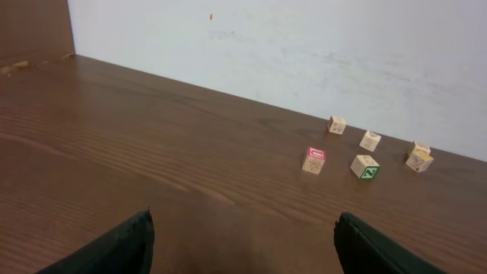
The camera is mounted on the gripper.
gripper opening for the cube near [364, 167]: 1.8 in.
